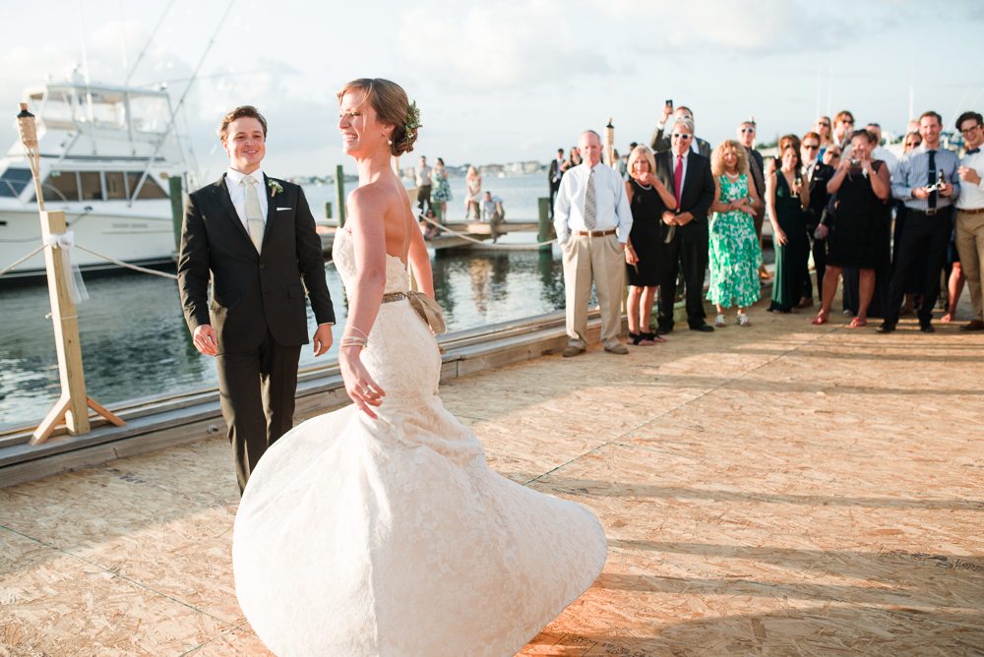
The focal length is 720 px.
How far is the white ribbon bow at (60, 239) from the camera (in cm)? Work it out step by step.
Endpoints: (43, 242), (73, 240)
Real size ≈ 17.8 cm
Apparent size = √((73 - 43)² + (242 - 240)²) = 30 px
Distance = focal length × real size / apparent size = 720 × 17.8 / 30 = 427.2 cm
